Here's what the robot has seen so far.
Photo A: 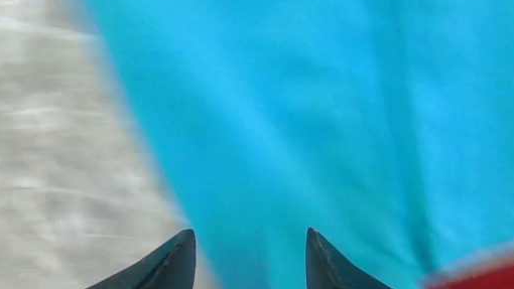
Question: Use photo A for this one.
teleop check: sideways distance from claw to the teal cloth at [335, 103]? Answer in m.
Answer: My estimate is 0.044 m to the right.

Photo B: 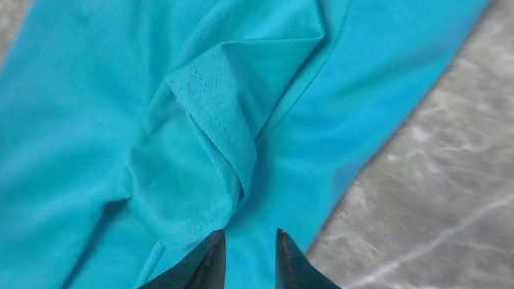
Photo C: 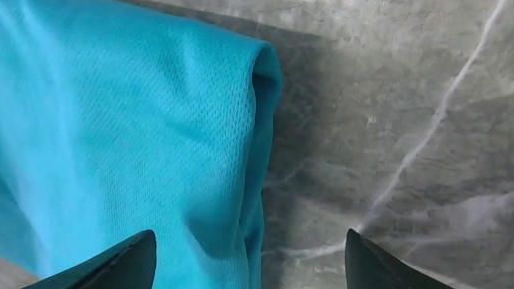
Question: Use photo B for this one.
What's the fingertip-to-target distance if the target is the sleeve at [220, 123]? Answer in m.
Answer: 0.076 m away.

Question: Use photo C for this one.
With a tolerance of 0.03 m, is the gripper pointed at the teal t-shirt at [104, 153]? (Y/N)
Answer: N

